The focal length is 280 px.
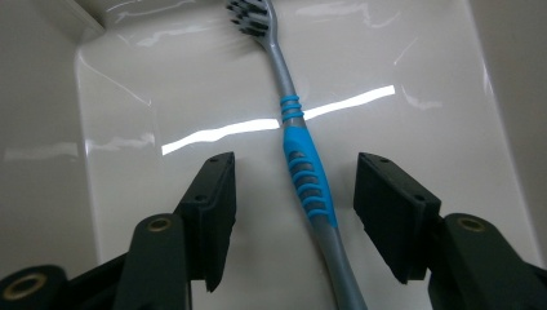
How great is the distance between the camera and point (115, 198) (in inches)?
4.53

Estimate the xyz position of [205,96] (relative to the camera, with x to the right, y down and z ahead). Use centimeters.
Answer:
(-2.8, -2.5, 11.8)

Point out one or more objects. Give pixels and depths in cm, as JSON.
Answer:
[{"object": "toothbrush", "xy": [307, 185], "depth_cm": 10.0}]

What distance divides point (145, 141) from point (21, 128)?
3.9cm

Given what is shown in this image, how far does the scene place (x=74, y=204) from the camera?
0.349 ft

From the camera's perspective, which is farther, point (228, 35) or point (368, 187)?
point (228, 35)

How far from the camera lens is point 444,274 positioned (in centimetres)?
6.0

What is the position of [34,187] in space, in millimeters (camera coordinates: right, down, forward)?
(-79, 11, 92)

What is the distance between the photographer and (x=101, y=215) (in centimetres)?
11.4

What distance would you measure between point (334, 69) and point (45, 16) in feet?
0.368

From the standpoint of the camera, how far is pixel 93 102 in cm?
11.9

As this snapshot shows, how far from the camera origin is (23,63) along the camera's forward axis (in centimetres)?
9.5

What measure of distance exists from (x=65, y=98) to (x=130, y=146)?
31 mm

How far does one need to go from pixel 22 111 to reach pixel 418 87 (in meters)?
0.148

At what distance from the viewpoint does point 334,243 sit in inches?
3.88

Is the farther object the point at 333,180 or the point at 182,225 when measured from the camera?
the point at 333,180

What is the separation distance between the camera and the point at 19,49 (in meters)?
0.095

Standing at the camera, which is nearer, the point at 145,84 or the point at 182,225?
the point at 182,225
